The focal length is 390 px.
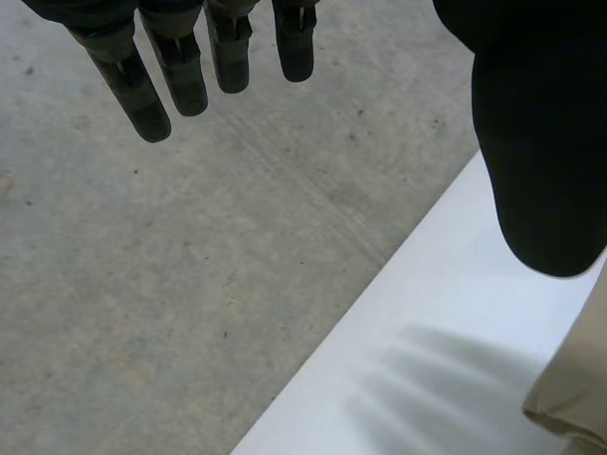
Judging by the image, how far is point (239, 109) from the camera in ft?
1.699

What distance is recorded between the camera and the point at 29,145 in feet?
1.511

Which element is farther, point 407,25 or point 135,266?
point 407,25

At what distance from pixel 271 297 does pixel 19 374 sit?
29.4cm

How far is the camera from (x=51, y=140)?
1.529 ft

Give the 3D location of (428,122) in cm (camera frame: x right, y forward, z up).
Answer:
(18.4, 57.4, 15.5)

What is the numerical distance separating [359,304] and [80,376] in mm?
341

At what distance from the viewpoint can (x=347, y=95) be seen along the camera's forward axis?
21.74 inches

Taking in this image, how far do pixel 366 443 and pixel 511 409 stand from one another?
0.374 ft

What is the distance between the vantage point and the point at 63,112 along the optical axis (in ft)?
1.549

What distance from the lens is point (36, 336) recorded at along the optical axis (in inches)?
17.41

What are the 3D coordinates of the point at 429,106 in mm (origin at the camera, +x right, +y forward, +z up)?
(187, 577, 181)

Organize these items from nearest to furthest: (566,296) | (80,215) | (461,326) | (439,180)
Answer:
(566,296) < (461,326) < (80,215) < (439,180)

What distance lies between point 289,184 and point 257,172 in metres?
0.045

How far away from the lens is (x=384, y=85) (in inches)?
22.27

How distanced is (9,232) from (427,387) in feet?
1.546

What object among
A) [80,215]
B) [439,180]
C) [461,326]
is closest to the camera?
[461,326]

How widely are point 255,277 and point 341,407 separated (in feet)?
0.685

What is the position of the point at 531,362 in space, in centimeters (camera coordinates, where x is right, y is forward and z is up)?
(12.4, 20.9, -7.3)

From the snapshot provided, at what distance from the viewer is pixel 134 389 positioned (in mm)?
457

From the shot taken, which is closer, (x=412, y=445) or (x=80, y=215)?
(x=412, y=445)

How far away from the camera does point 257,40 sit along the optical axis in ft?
1.749

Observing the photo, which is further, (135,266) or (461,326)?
(135,266)
